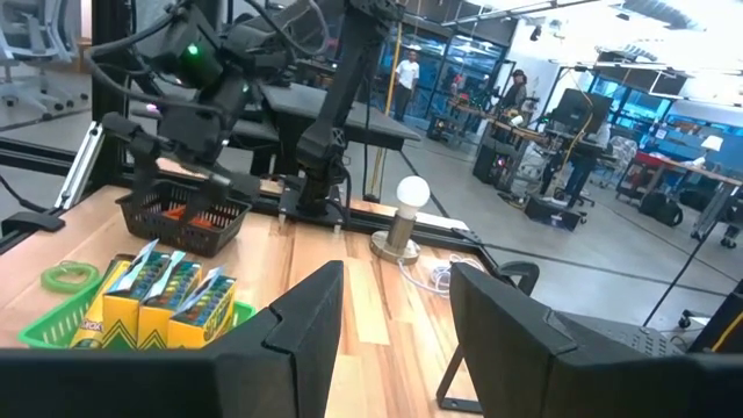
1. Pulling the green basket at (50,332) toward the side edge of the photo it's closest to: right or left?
left
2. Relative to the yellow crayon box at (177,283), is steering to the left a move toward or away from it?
toward
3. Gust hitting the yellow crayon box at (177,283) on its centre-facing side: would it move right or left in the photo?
left
